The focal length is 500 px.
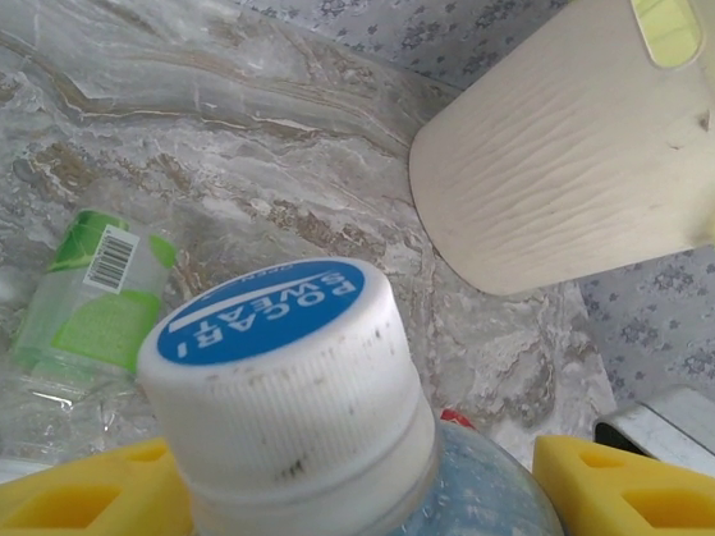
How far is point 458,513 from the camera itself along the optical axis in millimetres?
62

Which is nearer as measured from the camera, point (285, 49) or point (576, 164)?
point (576, 164)

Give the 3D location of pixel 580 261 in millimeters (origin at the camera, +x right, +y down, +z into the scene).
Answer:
(202, -6, 451)

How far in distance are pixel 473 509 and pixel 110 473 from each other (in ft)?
0.170

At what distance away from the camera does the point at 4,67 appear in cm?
30.4

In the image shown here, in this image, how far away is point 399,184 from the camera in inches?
20.13

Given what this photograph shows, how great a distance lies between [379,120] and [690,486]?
19.38 inches

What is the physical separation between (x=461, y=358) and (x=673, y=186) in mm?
234

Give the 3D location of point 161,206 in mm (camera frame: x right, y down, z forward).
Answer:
(-132, -41, 340)

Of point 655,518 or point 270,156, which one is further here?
point 270,156

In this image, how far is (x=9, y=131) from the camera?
29.4 cm

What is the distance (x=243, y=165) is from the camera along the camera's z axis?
39.4cm

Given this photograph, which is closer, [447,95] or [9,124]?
[9,124]

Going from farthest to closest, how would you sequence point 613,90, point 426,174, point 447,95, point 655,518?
point 447,95 → point 426,174 → point 613,90 → point 655,518

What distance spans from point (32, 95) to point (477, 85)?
36.7 centimetres

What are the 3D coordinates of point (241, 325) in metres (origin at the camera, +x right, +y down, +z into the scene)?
(-0.014, 0.007, 0.062)

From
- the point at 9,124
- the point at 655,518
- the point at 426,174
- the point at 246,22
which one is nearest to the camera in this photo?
the point at 655,518

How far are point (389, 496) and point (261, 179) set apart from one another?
0.365m

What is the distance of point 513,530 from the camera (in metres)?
0.063

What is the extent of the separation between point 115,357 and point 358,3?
423 mm

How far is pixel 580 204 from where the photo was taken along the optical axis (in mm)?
399

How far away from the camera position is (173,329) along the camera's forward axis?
0.065 m

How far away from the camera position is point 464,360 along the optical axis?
487 mm
